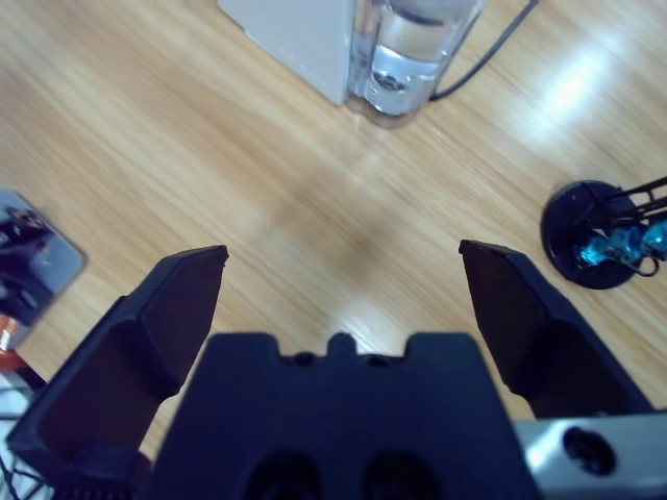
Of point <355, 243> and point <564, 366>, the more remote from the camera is point <355, 243>.
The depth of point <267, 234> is 30cm.
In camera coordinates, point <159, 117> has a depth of 31cm.
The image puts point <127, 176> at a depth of 30cm.
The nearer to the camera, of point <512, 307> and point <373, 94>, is point <512, 307>.
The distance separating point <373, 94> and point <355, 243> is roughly 14cm.
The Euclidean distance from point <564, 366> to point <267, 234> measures 26cm.
